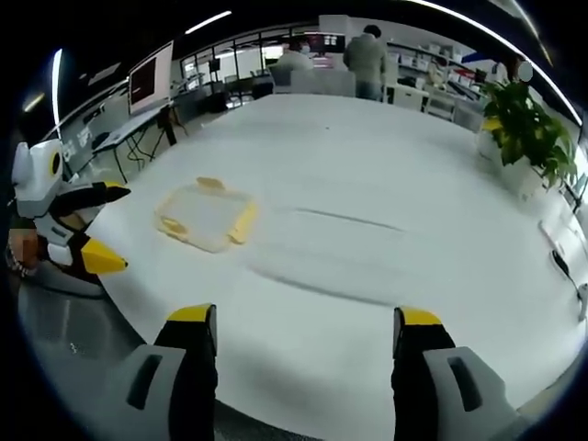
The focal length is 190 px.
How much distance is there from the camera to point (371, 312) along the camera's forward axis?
0.558ft

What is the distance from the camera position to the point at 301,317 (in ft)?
0.56

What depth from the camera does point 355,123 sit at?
55.5cm

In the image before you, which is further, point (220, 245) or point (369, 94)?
point (369, 94)

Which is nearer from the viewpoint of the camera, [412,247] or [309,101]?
[412,247]

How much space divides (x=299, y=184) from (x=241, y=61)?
5.36 metres

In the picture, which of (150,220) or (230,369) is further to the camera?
(150,220)

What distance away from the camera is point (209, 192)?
31.1cm

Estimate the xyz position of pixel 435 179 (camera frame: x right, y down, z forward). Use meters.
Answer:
(0.281, -0.092, 0.330)

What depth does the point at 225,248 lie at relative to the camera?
0.23m

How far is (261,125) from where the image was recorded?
0.56 m

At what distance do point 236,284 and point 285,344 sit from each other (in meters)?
0.09

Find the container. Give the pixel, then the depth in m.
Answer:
(207, 215), 0.276 m

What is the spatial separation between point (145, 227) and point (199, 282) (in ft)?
0.60

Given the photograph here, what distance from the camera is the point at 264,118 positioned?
63.1 centimetres

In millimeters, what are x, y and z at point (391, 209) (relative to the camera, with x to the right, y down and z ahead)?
(137, -20, 269)

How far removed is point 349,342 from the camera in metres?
0.15

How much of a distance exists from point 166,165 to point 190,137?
0.700 feet
